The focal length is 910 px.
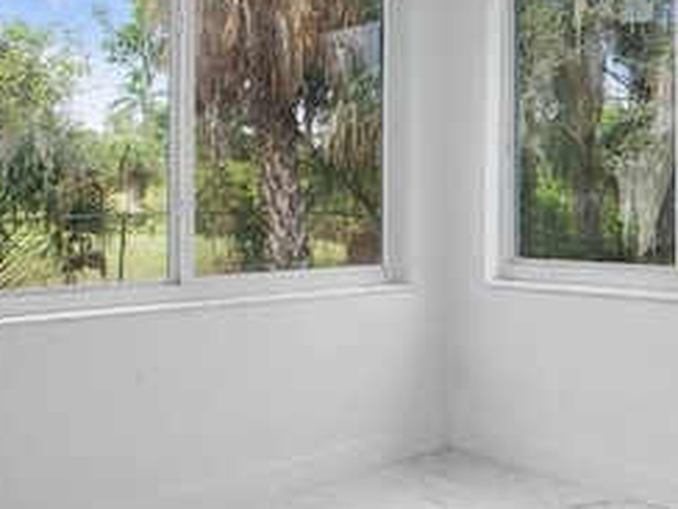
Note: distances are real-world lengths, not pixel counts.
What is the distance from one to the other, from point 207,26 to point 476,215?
4.50ft

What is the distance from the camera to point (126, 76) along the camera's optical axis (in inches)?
140

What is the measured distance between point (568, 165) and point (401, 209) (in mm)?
808

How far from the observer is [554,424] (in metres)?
3.75

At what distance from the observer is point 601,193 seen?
3.68 m

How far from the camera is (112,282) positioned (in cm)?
357

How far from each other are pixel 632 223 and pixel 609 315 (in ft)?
1.28

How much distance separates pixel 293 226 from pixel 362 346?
0.59 metres

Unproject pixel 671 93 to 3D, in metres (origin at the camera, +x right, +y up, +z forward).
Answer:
(1.29, 0.63, 3.35)

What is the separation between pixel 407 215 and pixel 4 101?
65.3 inches

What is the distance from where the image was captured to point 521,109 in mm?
4037

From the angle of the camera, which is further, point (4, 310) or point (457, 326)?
point (457, 326)

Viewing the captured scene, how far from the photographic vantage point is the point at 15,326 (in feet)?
10.6

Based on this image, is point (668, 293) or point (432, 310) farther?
point (432, 310)

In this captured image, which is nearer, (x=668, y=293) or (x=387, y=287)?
(x=668, y=293)

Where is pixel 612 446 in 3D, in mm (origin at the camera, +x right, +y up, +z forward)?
(1072, -761, 3485)

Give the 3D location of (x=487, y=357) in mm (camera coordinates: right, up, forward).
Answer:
(668, -461, 4060)

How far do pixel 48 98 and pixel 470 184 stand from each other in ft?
5.65

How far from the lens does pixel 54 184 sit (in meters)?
3.45

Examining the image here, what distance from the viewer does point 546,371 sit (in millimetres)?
3778

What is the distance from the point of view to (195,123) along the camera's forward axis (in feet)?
12.1
